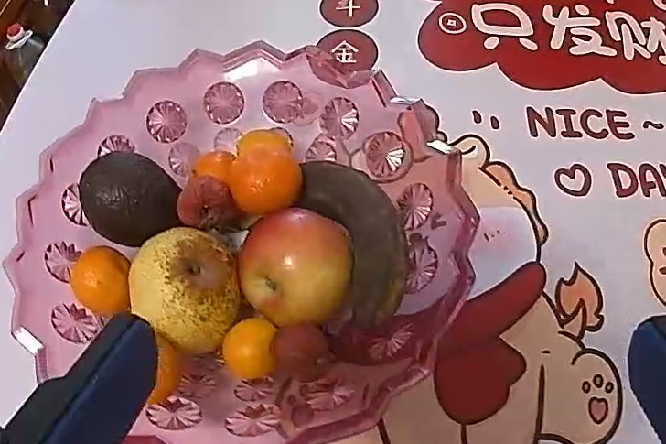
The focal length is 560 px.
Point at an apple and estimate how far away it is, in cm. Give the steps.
Pixel: (295, 260)
Edges: (239, 274), (353, 259)
Apparent span = √((353 - 239)² + (274 - 259)²) = 115 px
Physical span ≈ 6.5 cm
Depth = focal length · physical span / apparent span = 560 · 6.5 / 115 = 31.7 cm
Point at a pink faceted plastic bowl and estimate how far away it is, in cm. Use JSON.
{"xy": [194, 107], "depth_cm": 38.8}
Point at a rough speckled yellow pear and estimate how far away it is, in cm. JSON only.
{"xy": [184, 273], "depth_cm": 28.5}
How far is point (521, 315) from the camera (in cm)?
34.7
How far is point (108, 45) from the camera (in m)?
0.498
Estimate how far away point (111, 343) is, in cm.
9.5
